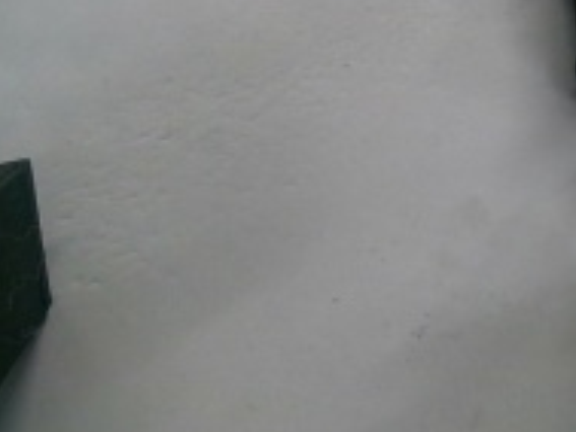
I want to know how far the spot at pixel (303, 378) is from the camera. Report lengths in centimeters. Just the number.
9.5

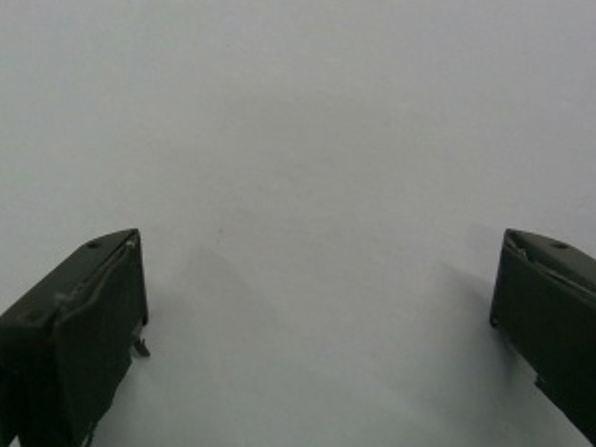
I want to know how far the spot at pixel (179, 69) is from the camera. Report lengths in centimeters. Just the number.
14.4

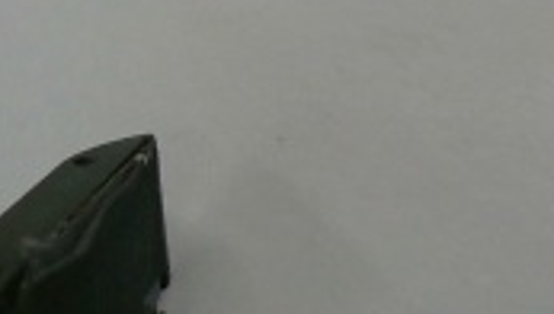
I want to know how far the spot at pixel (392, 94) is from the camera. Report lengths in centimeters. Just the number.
12.0

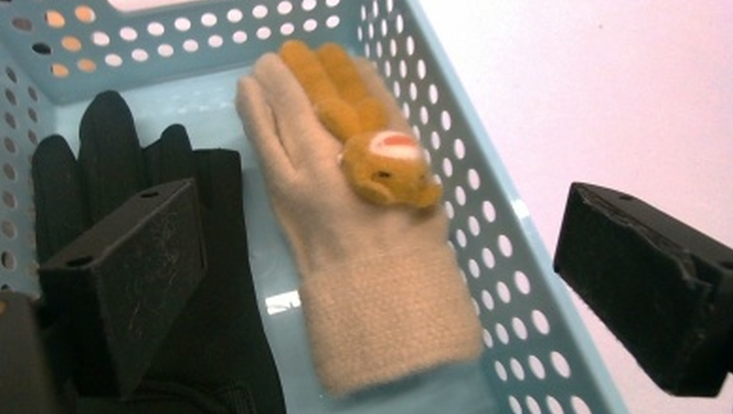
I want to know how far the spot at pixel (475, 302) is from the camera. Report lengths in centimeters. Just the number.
19.1

